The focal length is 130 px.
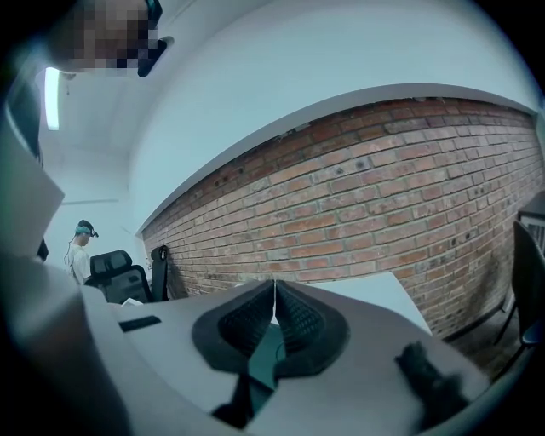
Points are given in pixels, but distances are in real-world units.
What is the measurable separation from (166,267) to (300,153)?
4.832ft

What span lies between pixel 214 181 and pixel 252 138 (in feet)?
1.32

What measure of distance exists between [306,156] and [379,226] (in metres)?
0.41

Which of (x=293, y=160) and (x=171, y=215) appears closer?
(x=293, y=160)

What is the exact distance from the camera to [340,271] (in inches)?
19.56

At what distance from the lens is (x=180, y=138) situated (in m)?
0.66

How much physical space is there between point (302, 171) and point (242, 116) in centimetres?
35.7

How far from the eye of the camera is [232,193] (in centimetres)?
69.1

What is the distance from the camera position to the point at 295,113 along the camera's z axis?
1.276ft

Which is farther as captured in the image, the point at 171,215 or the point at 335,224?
the point at 171,215

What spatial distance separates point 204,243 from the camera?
2.765 feet

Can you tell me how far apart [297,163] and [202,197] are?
66.2 cm

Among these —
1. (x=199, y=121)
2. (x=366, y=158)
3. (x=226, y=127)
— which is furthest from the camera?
(x=199, y=121)

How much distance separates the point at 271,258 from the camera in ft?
2.06

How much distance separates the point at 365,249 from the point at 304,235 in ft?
0.86

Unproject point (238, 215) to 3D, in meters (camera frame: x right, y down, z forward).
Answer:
(-0.195, -0.011, 0.687)

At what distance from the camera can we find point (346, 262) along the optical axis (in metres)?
0.48

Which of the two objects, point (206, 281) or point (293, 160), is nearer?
point (293, 160)

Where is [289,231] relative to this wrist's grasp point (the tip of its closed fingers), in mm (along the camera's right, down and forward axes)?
(76, 11, 469)

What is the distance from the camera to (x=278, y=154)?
1.843 ft

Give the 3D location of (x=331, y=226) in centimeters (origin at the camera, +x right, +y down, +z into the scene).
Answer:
(23.3, 4.0, 50.0)

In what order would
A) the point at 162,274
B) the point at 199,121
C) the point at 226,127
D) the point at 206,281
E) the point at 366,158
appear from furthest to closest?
1. the point at 162,274
2. the point at 206,281
3. the point at 199,121
4. the point at 226,127
5. the point at 366,158

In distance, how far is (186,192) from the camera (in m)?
0.90

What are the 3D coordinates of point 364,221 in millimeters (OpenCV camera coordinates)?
(353, 19, 445)

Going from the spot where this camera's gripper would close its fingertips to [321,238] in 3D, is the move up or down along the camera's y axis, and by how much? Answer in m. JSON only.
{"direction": "down", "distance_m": 0.035}

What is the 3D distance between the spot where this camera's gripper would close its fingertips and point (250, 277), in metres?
0.67

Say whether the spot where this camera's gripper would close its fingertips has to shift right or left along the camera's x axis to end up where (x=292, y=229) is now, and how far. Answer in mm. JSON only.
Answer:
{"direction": "right", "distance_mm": 87}
